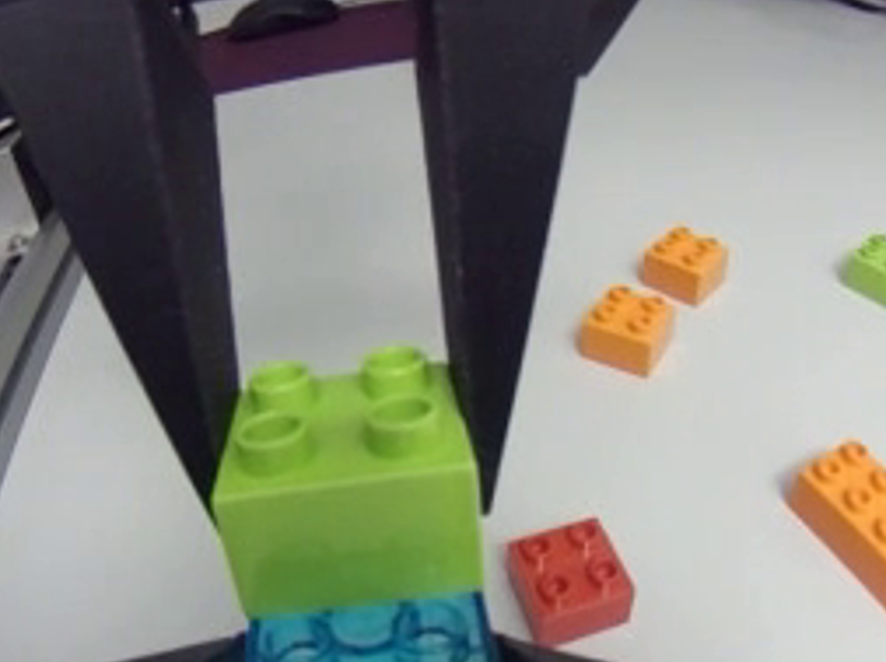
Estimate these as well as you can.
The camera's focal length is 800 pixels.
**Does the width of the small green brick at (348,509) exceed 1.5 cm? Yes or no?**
yes

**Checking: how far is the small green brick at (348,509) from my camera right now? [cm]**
In this image, the depth of the small green brick at (348,509) is roughly 9.4 cm.

